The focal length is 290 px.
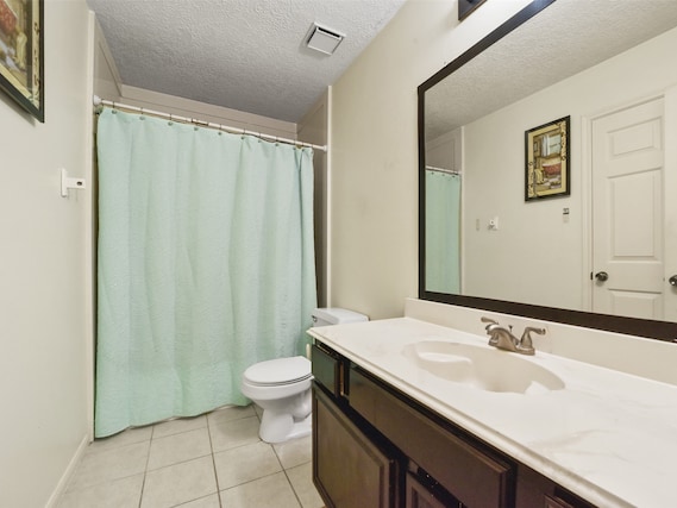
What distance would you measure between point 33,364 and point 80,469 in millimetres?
804

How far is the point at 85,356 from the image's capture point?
1644 millimetres

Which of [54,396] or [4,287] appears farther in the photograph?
[54,396]

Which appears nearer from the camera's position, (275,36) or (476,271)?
(476,271)

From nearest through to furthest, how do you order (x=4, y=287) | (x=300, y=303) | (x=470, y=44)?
(x=4, y=287)
(x=470, y=44)
(x=300, y=303)

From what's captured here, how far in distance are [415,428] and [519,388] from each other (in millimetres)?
372

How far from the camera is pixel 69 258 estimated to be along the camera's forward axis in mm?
1445

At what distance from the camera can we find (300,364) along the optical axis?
1.82 metres

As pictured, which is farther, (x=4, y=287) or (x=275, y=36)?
(x=275, y=36)

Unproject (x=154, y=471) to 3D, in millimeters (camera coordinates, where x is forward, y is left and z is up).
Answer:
(1479, 888, -1058)

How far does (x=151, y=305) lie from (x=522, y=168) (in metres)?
2.07

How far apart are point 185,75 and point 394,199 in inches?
72.3

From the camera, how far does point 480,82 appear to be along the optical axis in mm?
1149

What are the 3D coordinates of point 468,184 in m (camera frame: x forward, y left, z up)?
(1.21, -0.55, 0.29)

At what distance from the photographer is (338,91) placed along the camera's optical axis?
2.21 m

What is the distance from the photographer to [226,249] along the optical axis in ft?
6.70

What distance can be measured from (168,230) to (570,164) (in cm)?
204

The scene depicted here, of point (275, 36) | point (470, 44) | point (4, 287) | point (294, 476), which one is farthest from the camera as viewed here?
point (275, 36)

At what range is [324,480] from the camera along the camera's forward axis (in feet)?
3.64

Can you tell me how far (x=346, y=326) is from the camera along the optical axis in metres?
1.23

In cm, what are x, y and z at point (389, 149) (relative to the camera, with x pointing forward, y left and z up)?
(163, -29, 58)

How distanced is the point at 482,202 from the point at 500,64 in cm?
51

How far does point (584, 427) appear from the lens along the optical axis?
48cm
